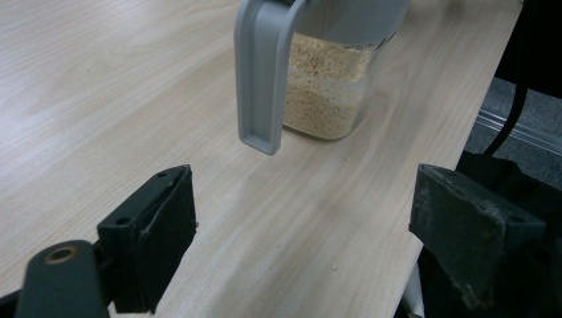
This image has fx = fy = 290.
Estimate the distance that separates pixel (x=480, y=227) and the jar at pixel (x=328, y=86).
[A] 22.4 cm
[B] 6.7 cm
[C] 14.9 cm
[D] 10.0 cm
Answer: [D]
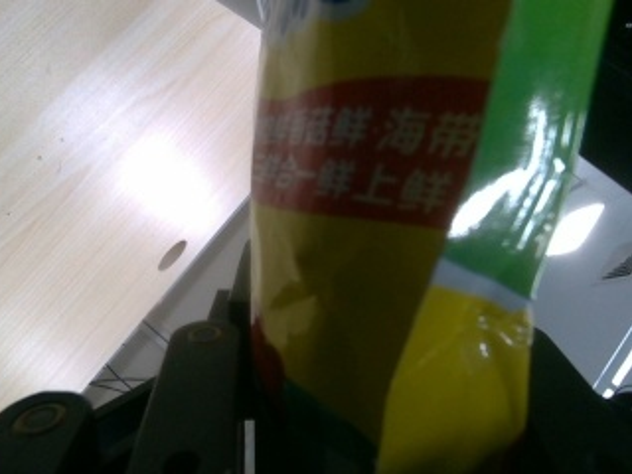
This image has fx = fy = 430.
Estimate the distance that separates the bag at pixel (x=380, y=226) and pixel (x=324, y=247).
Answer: 0.9 cm.
